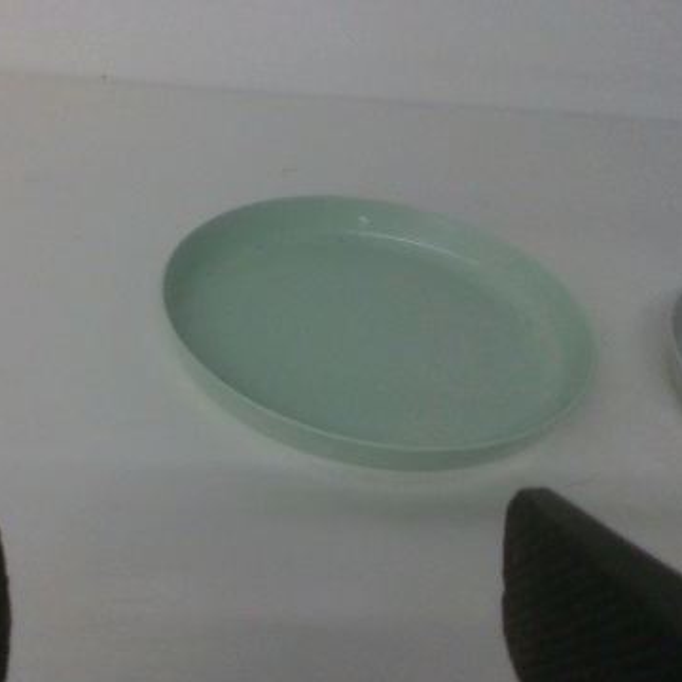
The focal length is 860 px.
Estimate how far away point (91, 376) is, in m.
0.344
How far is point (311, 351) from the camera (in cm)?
36.4
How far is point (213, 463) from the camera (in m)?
0.311
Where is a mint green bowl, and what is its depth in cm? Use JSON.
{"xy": [385, 340], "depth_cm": 37.5}
